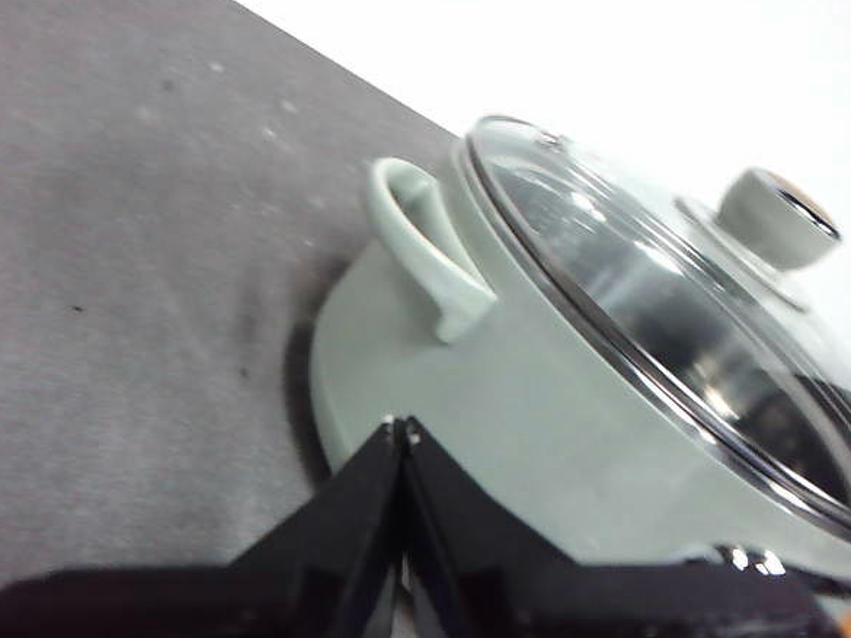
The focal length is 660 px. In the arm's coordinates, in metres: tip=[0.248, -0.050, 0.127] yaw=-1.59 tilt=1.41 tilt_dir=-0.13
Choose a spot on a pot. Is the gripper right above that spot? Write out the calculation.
Pot: at (604, 340)
Where the gripper would land: below the image
Offset right in the image ≈ 0.057 m
Offset up in the image ≈ 0.058 m
Image right, in the arm's axes = (cos(yaw), sin(yaw)) = (cos(-1.59), sin(-1.59)) = (-0.019, -1.000)
Image up, in the arm's axes = (-sin(yaw), cos(yaw)) = (1.000, -0.019)
Move = offset right × image right + offset up × image up = 0.057 × (-0.019, -1.000) + 0.058 × (1.000, -0.019) = (0.057, -0.058) m
Target = tip + move = (0.248, -0.050) + (0.057, -0.058) = (0.305, -0.108) m
Length of the move = √(0.057² + (-0.058)²) = 0.081 m
Lined up (within 0.02 m)? 0.081 ≥ 0.02, so no
